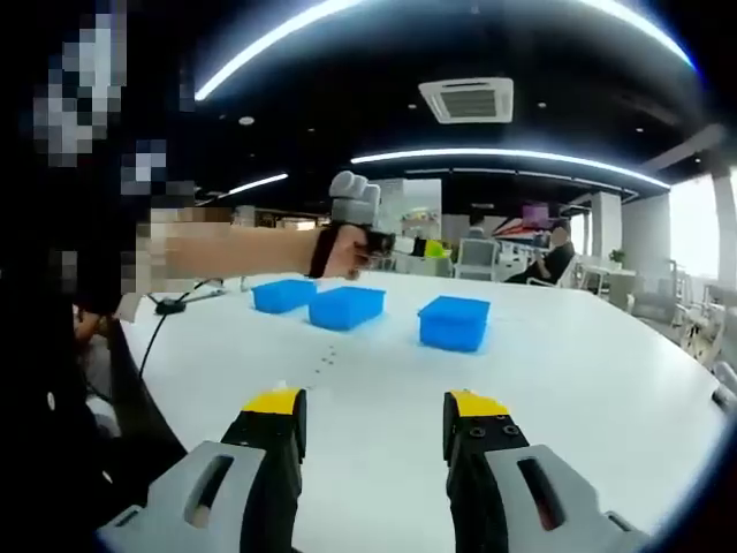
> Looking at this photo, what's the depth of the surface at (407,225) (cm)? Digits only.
441.4
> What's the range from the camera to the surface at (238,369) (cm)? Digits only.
29.6
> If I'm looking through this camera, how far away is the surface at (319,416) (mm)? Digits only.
222
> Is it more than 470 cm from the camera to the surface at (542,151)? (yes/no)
No
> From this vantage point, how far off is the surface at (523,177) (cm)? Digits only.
406.1
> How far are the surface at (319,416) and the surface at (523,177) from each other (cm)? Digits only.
544.0
